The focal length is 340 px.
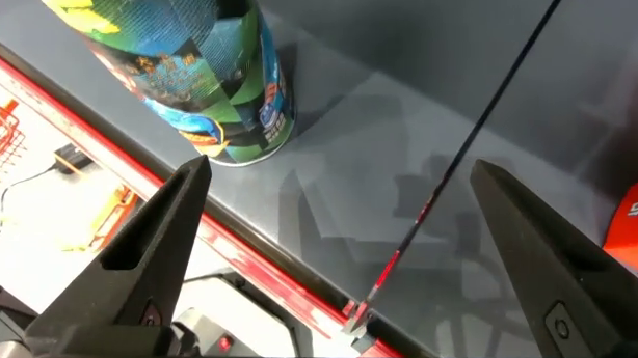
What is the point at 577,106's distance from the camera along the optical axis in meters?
0.196

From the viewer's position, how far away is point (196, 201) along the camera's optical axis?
109 millimetres

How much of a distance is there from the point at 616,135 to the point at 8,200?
1.647 m

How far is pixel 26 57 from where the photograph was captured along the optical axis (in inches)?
9.38

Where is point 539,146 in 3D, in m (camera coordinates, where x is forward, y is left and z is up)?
(0.193, -0.126, 0.019)

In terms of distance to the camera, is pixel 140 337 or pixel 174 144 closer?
pixel 140 337

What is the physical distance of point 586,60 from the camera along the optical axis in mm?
202

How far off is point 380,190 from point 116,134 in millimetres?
171

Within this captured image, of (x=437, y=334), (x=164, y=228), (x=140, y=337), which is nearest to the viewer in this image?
(x=140, y=337)

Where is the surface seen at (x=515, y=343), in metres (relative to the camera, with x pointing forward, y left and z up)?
(0.170, -0.099, -0.083)

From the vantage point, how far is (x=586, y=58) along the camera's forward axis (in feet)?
0.662

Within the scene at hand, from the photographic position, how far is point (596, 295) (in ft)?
0.226

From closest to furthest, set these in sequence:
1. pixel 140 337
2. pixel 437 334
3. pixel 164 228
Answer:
pixel 140 337, pixel 164 228, pixel 437 334

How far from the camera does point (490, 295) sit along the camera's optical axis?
176mm

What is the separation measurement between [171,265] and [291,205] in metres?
0.113

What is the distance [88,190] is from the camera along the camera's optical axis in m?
1.196

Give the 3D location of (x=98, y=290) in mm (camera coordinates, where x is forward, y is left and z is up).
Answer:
(69, 45, -23)

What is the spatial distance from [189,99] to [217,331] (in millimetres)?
939

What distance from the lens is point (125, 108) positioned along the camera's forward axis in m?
0.220

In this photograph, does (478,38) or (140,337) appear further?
(478,38)

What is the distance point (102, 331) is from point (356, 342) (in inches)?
5.65

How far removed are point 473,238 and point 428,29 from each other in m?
0.135

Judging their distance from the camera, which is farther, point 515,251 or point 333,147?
point 333,147
